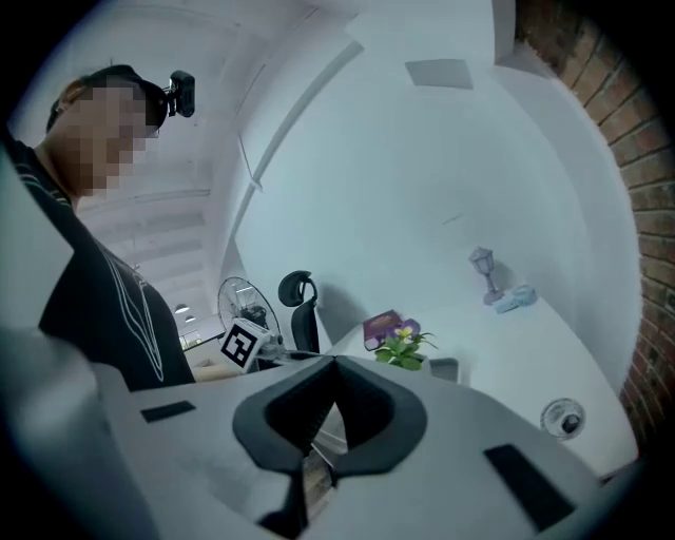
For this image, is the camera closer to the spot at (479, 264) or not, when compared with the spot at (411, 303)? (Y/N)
Y
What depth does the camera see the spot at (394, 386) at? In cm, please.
~6.8cm
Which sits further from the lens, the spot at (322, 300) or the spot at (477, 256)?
the spot at (322, 300)
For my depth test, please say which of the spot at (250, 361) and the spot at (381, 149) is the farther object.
the spot at (381, 149)
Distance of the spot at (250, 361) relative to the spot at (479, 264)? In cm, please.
~60.7cm
